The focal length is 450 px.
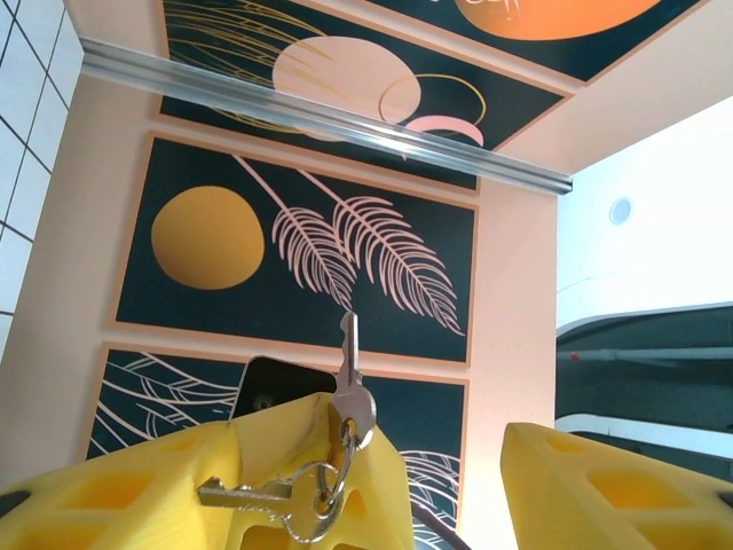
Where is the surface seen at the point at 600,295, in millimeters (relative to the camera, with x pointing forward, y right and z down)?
(1436, 753, 55)

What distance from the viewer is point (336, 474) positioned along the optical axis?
3.71 inches

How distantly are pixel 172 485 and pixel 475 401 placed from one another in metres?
0.84

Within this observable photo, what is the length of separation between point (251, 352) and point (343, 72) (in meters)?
0.48

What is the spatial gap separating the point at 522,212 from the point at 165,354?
2.431 feet

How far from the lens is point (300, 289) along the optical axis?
78.4 centimetres

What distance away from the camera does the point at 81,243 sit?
0.68 meters

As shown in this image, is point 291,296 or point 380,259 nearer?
point 291,296

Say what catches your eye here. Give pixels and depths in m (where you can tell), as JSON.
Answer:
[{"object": "flat key", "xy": [243, 495], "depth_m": 0.087}, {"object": "upright key", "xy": [352, 361], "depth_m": 0.103}, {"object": "ring", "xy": [343, 474]}]

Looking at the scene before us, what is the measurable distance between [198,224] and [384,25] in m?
0.42

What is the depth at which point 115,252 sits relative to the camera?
69.7 centimetres

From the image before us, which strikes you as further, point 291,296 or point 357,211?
point 357,211

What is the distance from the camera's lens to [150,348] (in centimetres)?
69.3

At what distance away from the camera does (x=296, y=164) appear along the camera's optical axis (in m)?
0.82

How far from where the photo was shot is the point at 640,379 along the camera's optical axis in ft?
4.71

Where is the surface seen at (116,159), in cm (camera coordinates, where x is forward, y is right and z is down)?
(71.8, -39.6, -18.8)

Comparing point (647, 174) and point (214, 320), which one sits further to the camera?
point (647, 174)

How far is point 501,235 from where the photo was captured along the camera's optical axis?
931mm
